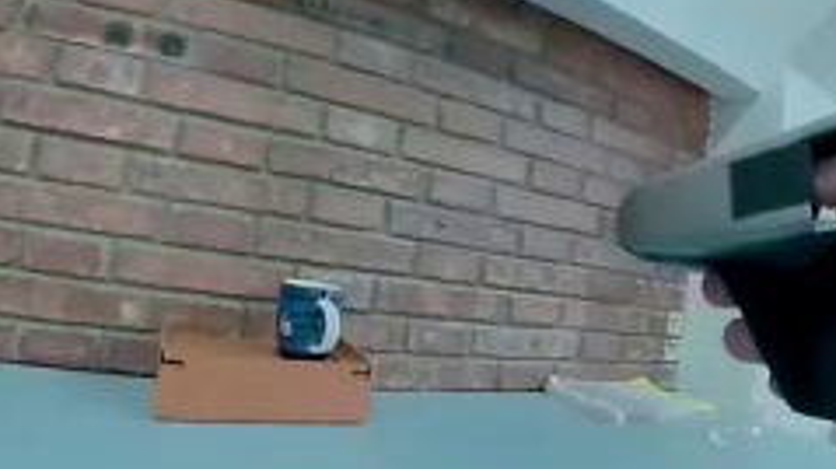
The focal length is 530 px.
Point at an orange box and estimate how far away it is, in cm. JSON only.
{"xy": [211, 372], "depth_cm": 52.3}
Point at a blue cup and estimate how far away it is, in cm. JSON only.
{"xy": [306, 306], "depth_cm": 58.2}
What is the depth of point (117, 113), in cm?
59.6
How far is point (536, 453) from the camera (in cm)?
59.9
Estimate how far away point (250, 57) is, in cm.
66.9
